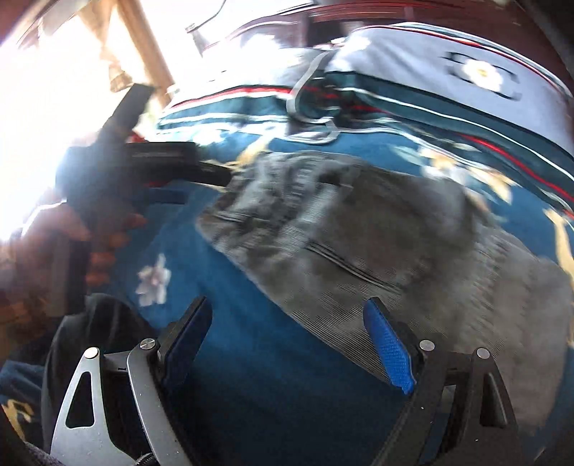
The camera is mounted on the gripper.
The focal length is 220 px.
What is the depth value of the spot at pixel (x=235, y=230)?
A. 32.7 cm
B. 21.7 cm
B
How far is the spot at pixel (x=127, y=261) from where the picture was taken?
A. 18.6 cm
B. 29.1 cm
B
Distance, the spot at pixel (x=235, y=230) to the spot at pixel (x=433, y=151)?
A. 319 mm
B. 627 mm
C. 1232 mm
A
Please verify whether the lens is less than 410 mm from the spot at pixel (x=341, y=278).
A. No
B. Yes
B
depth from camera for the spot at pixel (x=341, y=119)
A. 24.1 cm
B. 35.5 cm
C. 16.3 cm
B
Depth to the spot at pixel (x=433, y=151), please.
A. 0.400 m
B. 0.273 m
B
